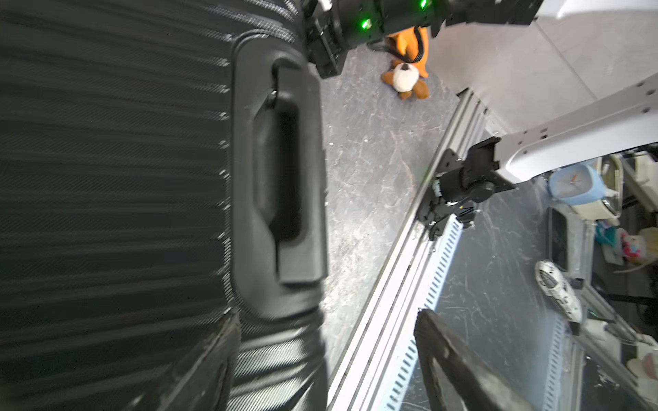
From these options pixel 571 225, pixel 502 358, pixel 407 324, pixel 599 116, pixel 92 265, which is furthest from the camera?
pixel 571 225

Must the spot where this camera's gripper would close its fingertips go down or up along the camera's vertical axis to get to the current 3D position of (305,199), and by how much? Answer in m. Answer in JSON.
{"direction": "up", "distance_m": 0.050}

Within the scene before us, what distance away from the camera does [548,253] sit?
61.4 centimetres

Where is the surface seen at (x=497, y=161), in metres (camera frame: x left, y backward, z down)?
(-0.270, -0.365, -0.056)

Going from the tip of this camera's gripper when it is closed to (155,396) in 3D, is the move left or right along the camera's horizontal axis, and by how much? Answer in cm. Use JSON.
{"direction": "left", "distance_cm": 4.4}

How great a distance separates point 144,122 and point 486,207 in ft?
2.178

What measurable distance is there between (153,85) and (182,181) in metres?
0.060

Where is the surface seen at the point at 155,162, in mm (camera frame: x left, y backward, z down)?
(102, -136, -20)

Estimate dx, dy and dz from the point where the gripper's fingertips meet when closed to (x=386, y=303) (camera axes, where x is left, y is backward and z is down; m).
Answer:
(-0.104, -0.318, 0.126)

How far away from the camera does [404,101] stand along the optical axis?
54.3cm

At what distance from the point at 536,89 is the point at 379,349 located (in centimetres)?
66.8

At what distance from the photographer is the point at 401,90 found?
0.523 m

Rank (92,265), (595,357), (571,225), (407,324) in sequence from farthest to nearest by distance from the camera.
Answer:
(571,225), (595,357), (407,324), (92,265)

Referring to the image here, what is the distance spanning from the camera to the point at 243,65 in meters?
0.172

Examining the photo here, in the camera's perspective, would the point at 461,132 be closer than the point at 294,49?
No

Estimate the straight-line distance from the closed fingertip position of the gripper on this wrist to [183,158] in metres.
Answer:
0.125

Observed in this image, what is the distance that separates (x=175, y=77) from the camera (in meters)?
0.149

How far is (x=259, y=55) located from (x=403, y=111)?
430mm

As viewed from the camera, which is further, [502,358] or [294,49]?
[502,358]

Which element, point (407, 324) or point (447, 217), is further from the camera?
point (447, 217)

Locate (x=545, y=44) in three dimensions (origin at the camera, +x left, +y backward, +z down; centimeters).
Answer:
(-46.9, -49.4, -31.2)

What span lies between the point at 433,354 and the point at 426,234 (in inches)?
17.18

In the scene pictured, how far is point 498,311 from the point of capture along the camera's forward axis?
507 millimetres

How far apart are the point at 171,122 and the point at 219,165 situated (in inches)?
1.44

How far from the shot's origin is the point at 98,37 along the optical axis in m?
0.136

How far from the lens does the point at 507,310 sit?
51.7cm

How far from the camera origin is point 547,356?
1.747ft
